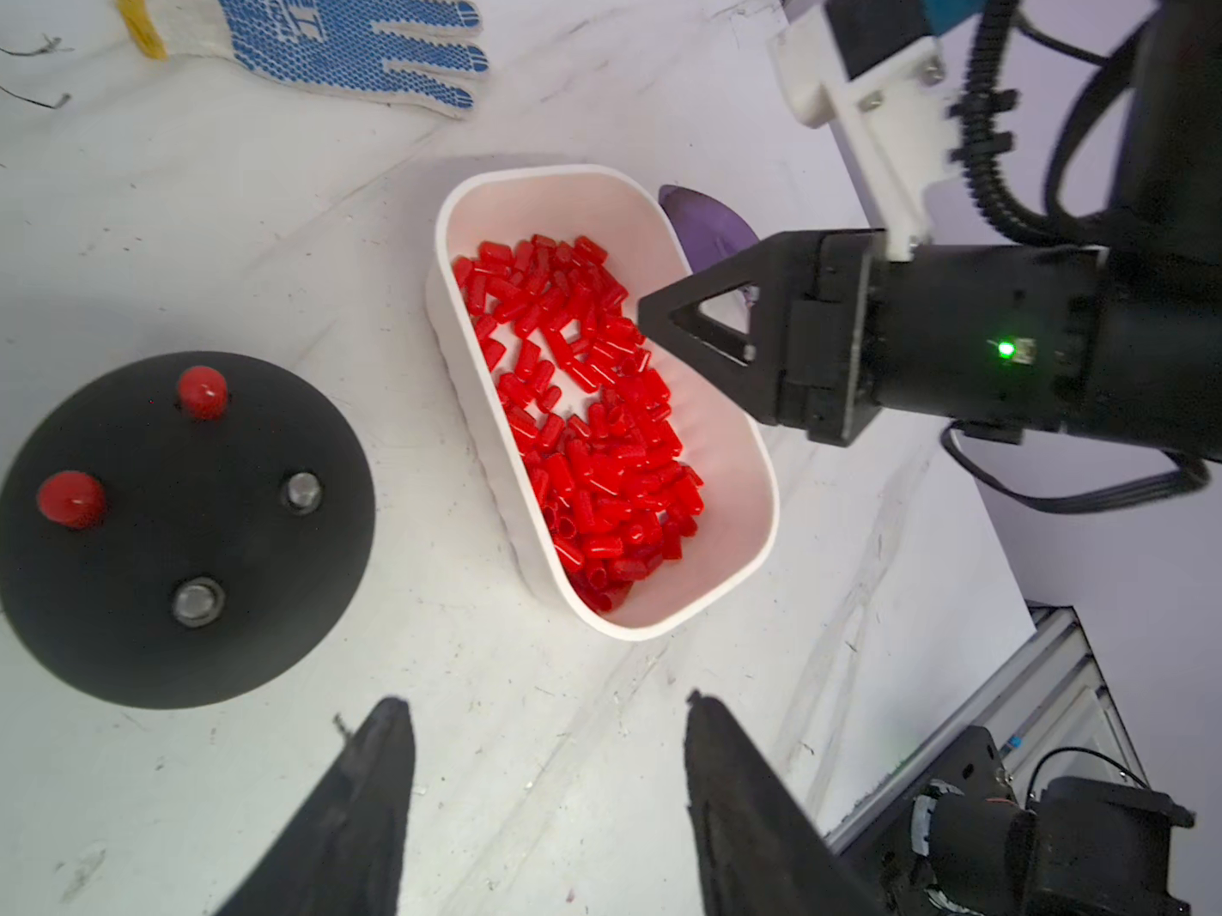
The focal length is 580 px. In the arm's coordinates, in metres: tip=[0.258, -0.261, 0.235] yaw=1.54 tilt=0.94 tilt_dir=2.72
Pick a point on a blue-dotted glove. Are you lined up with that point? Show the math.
Blue-dotted glove: pixel (329, 21)
Going straight down, the gripper lands at: (345, 678)
Offset right in the image ≈ -0.058 m
Offset up in the image ≈ 0.360 m
Image right, in the arm's axes = (cos(yaw), sin(yaw)) = (cos(1.54), sin(1.54)) = (0.031, 1.000)
Image up, in the arm's axes = (-sin(yaw), cos(yaw)) = (-1.000, 0.031)
Move = offset right · image right + offset up · image up = -0.058 · (0.031, 1.000) + 0.360 · (-1.000, 0.031) = (-0.362, -0.047) m
Target = tip + move = (0.258, -0.261) + (-0.362, -0.047) = (-0.104, -0.308) m
Distance to move = √((-0.362)² + (-0.047)²) = 0.365 m
Lined up (within 0.02 m)? 0.365 ≥ 0.02, so no
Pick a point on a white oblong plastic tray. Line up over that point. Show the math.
White oblong plastic tray: pixel (569, 201)
Going straight down, the gripper lands at: (345, 678)
Offset right in the image ≈ 0.097 m
Offset up in the image ≈ 0.262 m
Image right, in the arm's axes = (cos(yaw), sin(yaw)) = (cos(1.54), sin(1.54)) = (0.031, 1.000)
Image up, in the arm's axes = (-sin(yaw), cos(yaw)) = (-1.000, 0.031)
Move = offset right · image right + offset up · image up = 0.097 · (0.031, 1.000) + 0.262 · (-1.000, 0.031) = (-0.259, 0.105) m
Target = tip + move = (0.258, -0.261) + (-0.259, 0.105) = (-0.001, -0.156) m
Distance to move = √((-0.259)² + 0.105²) = 0.279 m
Lined up before moving (within 0.02 m)? 0.279 ≥ 0.02, so no
